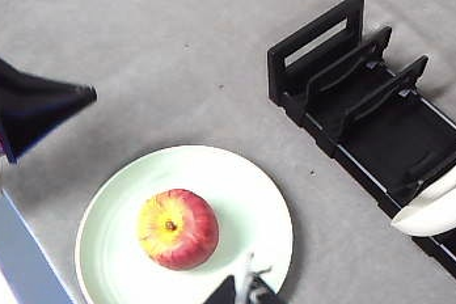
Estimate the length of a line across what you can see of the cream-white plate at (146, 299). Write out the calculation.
Real size ≈ 20.1 cm
Edge pixels: (80, 285), (278, 190)
Size in pixels = √((278 - 80)² + (285 - 190)²) = 220 px
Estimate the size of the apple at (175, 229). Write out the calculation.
Real size ≈ 7.0 cm
Edge pixels: (136, 229), (218, 229)
Size in pixels = 218 - 136 = 82 px
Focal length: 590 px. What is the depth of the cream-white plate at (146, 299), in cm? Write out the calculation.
Depth = focal length · real size / size in pixels = 590 · 20.1 / 220 = 53.9 cm
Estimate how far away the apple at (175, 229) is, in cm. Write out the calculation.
Depth = focal length · real size / size in pixels = 590 · 7.0 / 82 = 50.4 cm
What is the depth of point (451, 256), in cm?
52.0
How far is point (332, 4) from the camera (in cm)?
69.4
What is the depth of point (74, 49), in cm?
68.4
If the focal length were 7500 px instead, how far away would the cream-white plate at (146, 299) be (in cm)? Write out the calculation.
Depth = focal length · real size / size in pixels = 7500 · 20.1 / 220 = 685.2 cm
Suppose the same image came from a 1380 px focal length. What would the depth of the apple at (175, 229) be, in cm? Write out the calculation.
Depth = focal length · real size / size in pixels = 1380 · 7.0 / 82 = 117.8 cm
